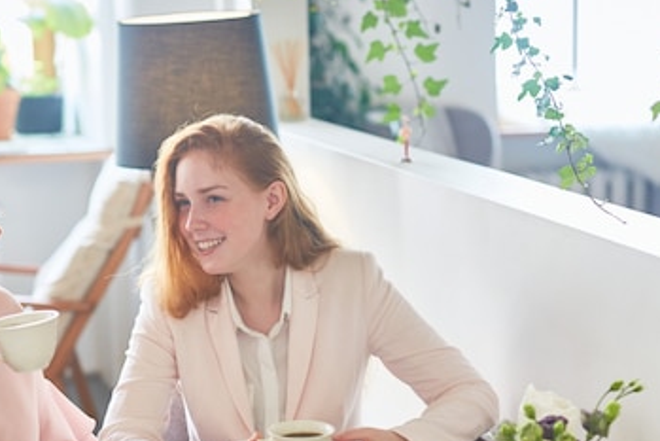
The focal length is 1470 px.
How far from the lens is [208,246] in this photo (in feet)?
8.10

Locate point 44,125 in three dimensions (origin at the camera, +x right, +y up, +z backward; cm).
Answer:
(-108, 36, -559)

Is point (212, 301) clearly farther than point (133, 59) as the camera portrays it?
No

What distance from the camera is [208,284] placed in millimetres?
2515

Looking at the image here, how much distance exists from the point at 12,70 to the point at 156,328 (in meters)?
3.41

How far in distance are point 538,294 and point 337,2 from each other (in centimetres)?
197

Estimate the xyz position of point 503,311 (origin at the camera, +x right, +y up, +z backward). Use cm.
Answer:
(31, -16, -264)

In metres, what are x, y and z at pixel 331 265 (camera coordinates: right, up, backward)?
(0.00, -0.08, -2.56)

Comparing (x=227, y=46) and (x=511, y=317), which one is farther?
(x=227, y=46)

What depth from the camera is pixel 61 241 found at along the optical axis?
5.46 metres

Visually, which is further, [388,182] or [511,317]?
[388,182]

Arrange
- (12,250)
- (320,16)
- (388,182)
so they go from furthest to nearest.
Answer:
(12,250) > (320,16) > (388,182)

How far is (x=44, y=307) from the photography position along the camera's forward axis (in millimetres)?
4610

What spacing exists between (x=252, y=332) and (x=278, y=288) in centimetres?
10

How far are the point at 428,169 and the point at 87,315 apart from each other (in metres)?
1.91

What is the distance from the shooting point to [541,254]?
2485 millimetres

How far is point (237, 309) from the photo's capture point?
2.54 m

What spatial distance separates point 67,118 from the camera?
5715 millimetres

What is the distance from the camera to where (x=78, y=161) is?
5.39 metres

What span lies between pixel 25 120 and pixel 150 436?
11.0 feet

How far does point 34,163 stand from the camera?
5.33m

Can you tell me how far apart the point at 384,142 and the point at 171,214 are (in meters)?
1.17

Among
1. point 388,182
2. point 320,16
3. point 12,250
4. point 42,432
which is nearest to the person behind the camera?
point 42,432
